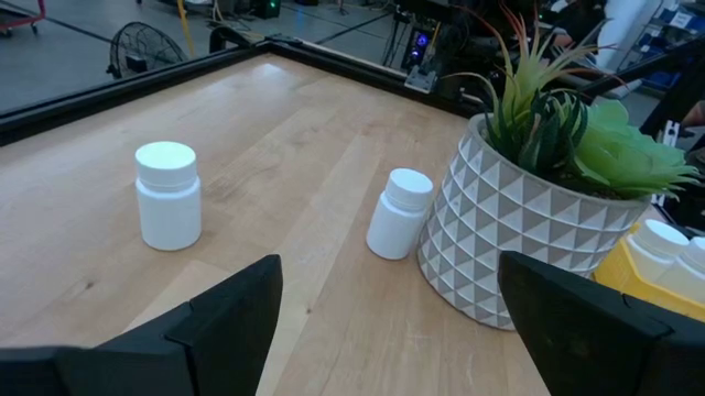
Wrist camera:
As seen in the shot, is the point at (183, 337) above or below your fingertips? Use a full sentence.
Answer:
The point at (183, 337) appears below the fingertips in the shot.
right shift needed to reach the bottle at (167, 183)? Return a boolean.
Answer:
False
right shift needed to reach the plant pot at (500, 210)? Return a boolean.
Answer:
True
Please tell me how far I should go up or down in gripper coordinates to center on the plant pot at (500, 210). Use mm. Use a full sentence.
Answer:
For the arm to point straight at the plant pot at (500, 210), its up/down shift in the gripper frame is 28 mm down.
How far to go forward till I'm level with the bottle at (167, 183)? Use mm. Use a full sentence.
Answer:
The forward distance from the fingertips along the approach axis to the bottle at (167, 183) is 120 mm.
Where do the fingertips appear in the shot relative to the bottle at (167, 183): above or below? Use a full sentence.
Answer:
In the shot, the fingertips are below the bottle at (167, 183).
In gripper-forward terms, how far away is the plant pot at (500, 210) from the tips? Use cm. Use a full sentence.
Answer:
The forward offset of the plant pot at (500, 210) from the gripper's fingertips along the gripper's pointing direction is 11.8 cm.
